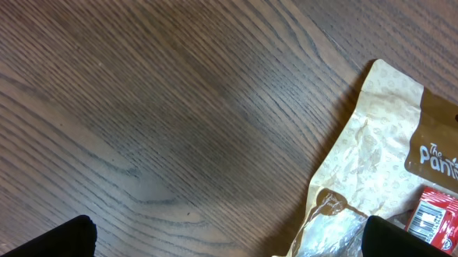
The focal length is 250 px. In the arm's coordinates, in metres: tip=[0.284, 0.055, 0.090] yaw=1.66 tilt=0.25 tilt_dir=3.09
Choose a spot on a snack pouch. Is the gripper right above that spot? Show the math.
Snack pouch: at (401, 151)
Going straight down, the gripper lands at: (218, 158)
Offset right in the picture: about 0.123 m
Offset up in the picture: about 0.013 m
Picture right, in the arm's axes = (cos(yaw), sin(yaw)) = (cos(1.66), sin(1.66)) = (-0.089, 0.996)
Picture up, in the arm's axes = (-sin(yaw), cos(yaw)) = (-0.996, -0.089)
Move = offset right * picture right + offset up * picture up = 0.123 * (-0.089, 0.996) + 0.013 * (-0.996, -0.089) = (-0.024, 0.121) m
New position = tip + move = (0.284, 0.055) + (-0.024, 0.121) = (0.260, 0.176) m
Distance to move = sqrt((-0.024)^2 + 0.121^2) = 0.123 m
Lined up (within 0.02 m)? 0.123 >= 0.02, so no
